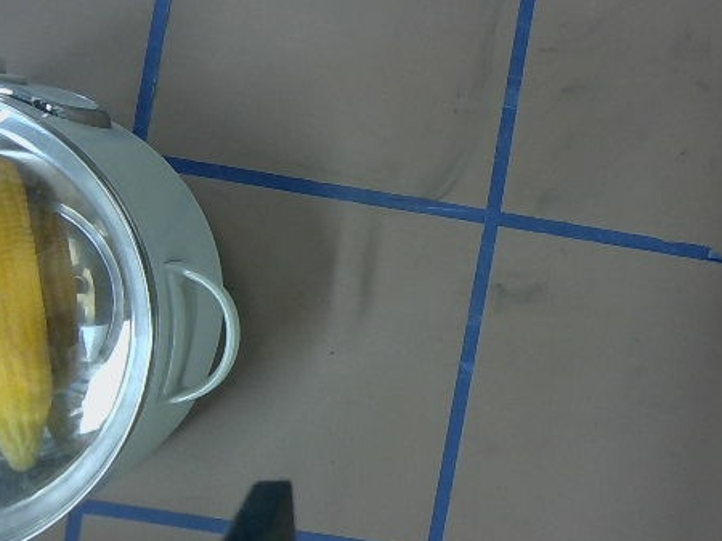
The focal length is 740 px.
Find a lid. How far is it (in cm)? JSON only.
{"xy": [47, 313], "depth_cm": 42.8}
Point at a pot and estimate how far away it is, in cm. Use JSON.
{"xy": [137, 349], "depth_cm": 37.5}
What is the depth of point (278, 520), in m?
0.13
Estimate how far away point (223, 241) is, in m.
0.50
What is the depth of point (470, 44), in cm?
50.5
